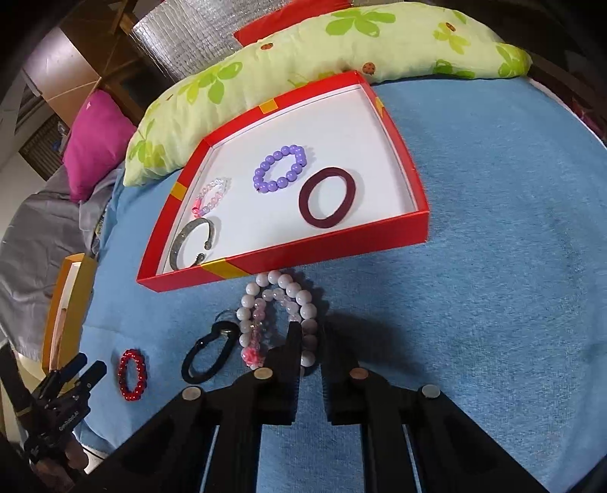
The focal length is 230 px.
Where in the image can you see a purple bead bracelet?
(281,168)

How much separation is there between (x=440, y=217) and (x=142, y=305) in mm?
312

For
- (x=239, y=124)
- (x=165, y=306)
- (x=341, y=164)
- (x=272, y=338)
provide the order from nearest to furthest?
1. (x=272, y=338)
2. (x=341, y=164)
3. (x=165, y=306)
4. (x=239, y=124)

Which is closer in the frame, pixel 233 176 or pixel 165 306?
pixel 165 306

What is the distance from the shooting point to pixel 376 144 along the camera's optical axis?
0.18m

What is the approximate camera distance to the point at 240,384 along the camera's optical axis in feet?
0.23

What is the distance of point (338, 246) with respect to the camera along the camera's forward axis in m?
0.13

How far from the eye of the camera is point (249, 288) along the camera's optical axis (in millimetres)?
156

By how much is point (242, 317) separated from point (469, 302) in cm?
13.9

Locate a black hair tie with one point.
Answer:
(206, 354)

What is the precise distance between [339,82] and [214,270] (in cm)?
28.7

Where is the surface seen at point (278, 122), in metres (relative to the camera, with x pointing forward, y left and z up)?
(0.272, 0.039, 0.197)

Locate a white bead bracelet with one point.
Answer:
(299,299)

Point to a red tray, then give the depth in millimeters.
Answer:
(318,252), 140 millimeters

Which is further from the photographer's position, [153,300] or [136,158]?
[136,158]

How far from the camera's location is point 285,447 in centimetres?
10.6

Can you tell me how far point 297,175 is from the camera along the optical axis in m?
0.20

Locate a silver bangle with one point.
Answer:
[193,237]

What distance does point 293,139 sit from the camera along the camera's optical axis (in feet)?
0.76

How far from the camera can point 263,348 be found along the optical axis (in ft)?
0.45

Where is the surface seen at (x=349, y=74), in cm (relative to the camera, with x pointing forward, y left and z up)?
(22.7, -5.6, 25.6)

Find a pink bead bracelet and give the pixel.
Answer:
(212, 197)
